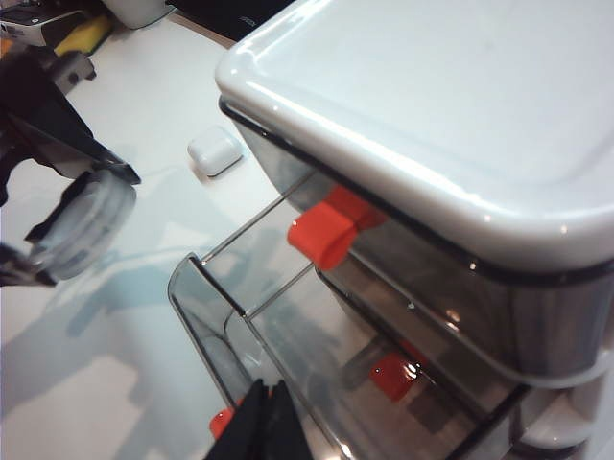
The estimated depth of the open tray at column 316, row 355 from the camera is 0.244 metres.
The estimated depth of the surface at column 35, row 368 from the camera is 0.320 metres.
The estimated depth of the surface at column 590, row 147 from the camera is 0.071 metres.
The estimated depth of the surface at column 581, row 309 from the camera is 0.075 metres.
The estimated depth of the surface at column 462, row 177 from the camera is 0.075 metres.
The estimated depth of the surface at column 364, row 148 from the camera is 0.090 metres.
